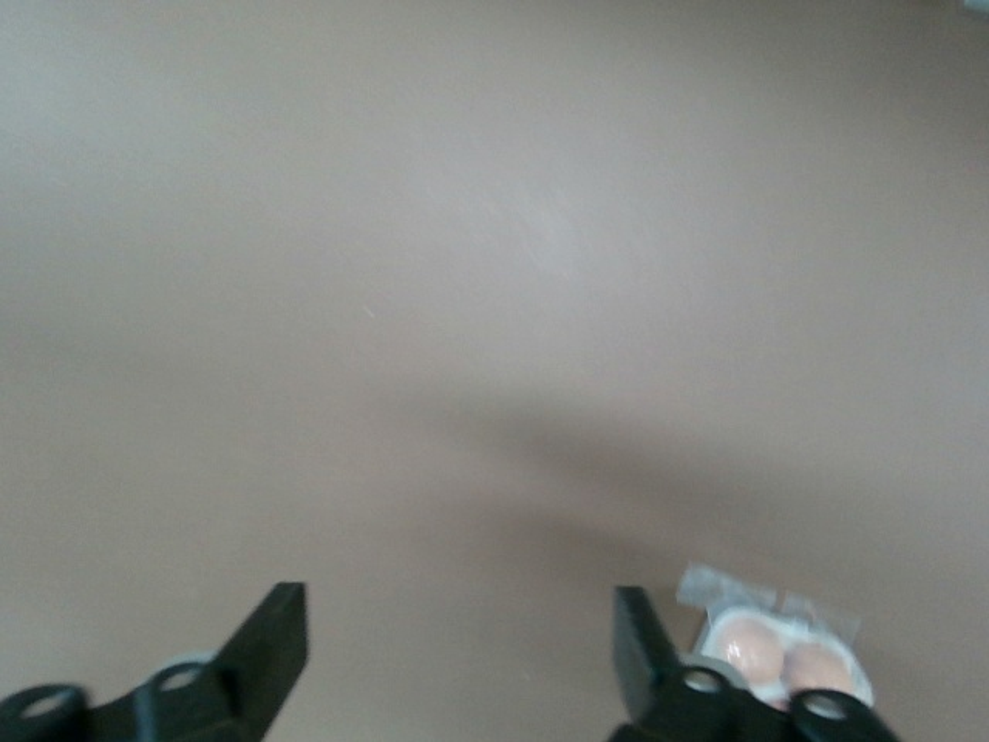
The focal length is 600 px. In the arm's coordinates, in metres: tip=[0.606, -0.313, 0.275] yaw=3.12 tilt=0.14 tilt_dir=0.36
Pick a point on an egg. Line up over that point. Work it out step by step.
Egg: pixel (747, 642)
Where the gripper would land: (536, 406)
Offset right in the image ≈ 0.147 m
Offset up in the image ≈ -0.159 m
Image right, in the arm's axes = (cos(yaw), sin(yaw)) = (cos(3.12), sin(3.12)) = (-1.000, 0.022)
Image up, in the arm's axes = (-sin(yaw), cos(yaw)) = (-0.022, -1.000)
Move = offset right × image right + offset up × image up = 0.147 × (-1.000, 0.022) + (-0.159) × (-0.022, -1.000) = (-0.144, 0.162) m
New position = tip + move = (0.606, -0.313) + (-0.144, 0.162) = (0.462, -0.151) m
Distance to move = √((-0.144)² + 0.162²) = 0.217 m
Lined up before the move (within 0.02 m)? 0.217 ≥ 0.02, so no
